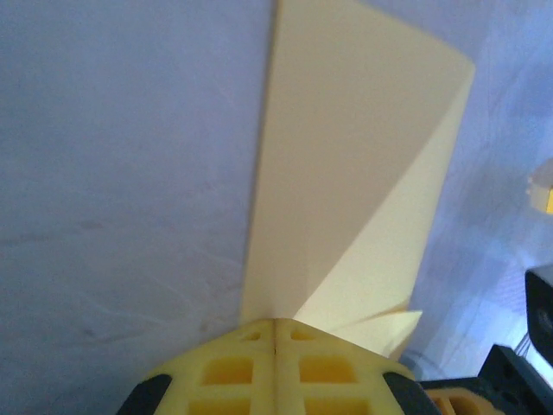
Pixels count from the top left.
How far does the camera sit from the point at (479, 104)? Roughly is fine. 155 mm
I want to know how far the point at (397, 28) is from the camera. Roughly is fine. 98 mm
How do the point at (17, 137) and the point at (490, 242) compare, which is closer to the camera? The point at (17, 137)
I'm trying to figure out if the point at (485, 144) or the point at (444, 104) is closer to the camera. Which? The point at (444, 104)
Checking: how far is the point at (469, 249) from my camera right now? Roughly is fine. 203 mm
